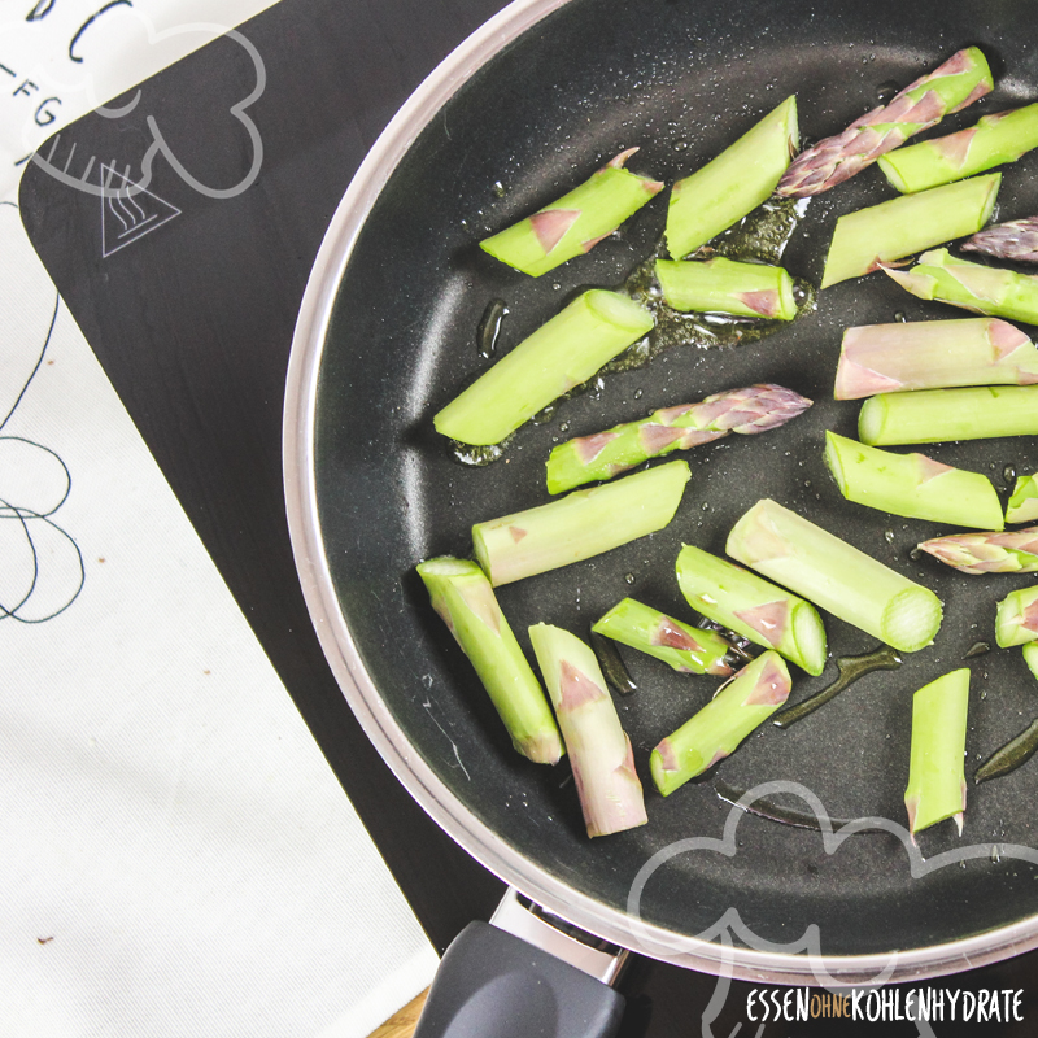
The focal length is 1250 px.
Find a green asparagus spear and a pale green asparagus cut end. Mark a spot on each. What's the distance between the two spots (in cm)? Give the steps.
Green asparagus spear: pixel (670, 432), depth: about 30.8 cm
Pale green asparagus cut end: pixel (493, 653), depth: about 30.3 cm
Gap in the image plane: about 6.9 cm
Depth gap = 30.8 - 30.3 = 0.5 cm
Total distance = sqrt(gap in the image plane^2 + depth gap^2) = sqrt(6.9^2 + 0.5^2) = 6.9 cm
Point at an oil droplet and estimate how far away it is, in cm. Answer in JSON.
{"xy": [840, 684], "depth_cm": 31.5}
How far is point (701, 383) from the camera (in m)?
0.316
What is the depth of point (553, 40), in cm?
30.1
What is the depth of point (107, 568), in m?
0.314
